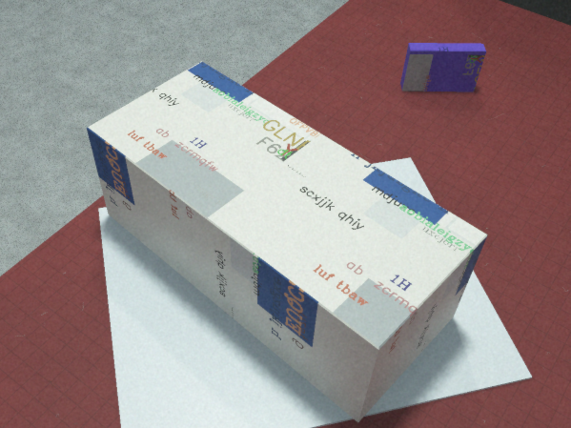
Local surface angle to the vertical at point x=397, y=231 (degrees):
90 degrees
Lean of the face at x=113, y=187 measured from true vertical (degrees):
0 degrees
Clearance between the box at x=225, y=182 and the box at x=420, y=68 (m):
0.19 metres
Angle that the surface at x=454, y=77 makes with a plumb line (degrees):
0 degrees
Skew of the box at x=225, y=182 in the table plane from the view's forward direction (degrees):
50 degrees
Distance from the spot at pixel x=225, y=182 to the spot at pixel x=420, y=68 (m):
0.28 metres
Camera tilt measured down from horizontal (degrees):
48 degrees
